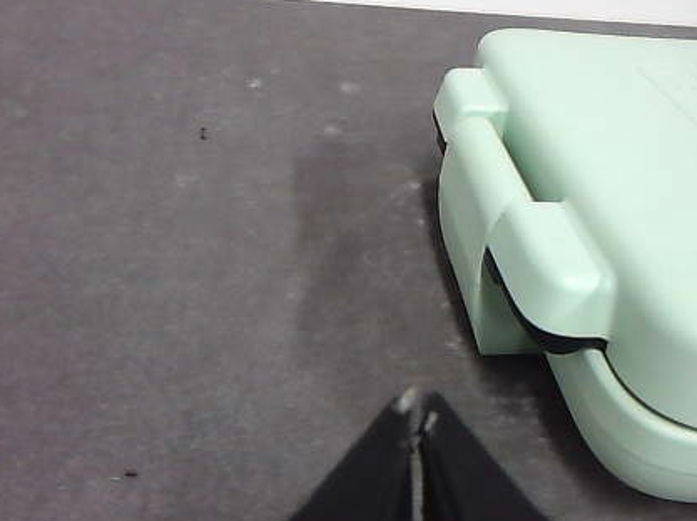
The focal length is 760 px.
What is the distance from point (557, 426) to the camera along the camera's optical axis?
0.280 meters

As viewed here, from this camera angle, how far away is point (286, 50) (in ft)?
1.884

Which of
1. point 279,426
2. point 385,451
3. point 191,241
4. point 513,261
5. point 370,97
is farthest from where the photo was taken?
point 370,97

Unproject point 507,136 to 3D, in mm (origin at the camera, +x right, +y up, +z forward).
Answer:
(67, 53, 316)

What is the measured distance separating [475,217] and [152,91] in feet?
0.937

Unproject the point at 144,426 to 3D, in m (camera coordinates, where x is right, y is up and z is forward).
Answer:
(-0.069, -0.057, 0.270)

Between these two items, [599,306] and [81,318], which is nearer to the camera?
[599,306]

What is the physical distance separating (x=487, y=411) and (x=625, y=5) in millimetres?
563

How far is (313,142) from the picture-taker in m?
0.455

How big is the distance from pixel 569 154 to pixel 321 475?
0.143m

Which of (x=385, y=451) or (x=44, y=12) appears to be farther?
(x=44, y=12)

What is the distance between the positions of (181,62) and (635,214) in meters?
0.385

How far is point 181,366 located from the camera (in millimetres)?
294

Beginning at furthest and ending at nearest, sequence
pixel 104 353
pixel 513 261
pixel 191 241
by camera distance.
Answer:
1. pixel 191 241
2. pixel 104 353
3. pixel 513 261

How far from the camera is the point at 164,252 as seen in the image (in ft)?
1.158

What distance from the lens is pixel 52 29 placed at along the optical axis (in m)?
0.564

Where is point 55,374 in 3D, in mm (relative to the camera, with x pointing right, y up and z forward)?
(-105, -41, 287)

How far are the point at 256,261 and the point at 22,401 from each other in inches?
4.48

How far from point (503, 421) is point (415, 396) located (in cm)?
3.4

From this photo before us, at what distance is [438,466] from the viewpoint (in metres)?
0.096

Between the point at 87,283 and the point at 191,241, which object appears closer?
the point at 87,283

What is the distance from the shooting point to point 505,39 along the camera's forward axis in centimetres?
37.2

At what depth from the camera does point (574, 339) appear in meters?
0.228
